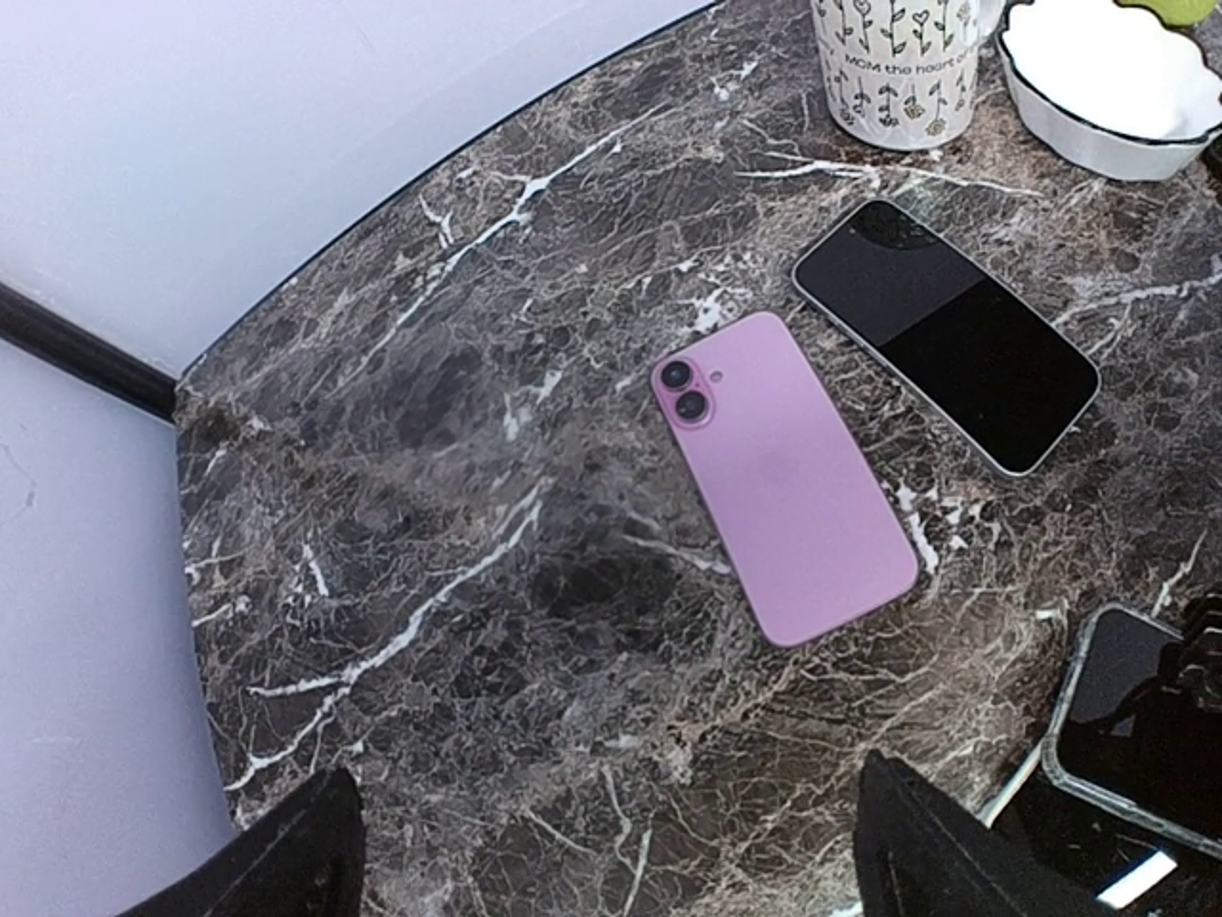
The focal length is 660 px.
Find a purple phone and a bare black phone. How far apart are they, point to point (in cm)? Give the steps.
Purple phone: pixel (783, 478), depth ≈ 27.0 cm
Bare black phone: pixel (946, 331), depth ≈ 25.9 cm
Offset across the image ≈ 10.0 cm
Depth offset = 27.0 - 25.9 = 1.1 cm
Straight-line distance = √(offset across the image² + depth offset²) = √(10.0² + 1.1²) = 10.1 cm
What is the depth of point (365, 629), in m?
0.332
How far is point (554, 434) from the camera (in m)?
0.328
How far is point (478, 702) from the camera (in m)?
0.295
